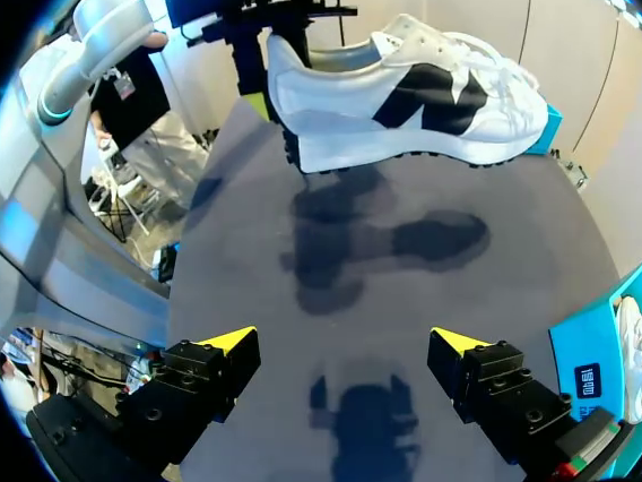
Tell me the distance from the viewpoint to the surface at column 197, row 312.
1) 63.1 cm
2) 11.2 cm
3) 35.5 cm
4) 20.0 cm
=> 3
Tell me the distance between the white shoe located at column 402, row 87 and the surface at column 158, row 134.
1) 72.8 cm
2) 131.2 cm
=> 2
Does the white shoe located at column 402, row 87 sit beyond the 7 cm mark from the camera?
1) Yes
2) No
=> 1
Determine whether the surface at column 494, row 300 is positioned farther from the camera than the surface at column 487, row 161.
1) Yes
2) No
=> 1
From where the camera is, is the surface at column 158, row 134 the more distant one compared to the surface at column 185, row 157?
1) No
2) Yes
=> 1
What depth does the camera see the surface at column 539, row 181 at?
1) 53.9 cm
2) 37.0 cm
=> 2
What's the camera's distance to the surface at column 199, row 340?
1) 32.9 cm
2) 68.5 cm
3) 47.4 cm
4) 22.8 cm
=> 1
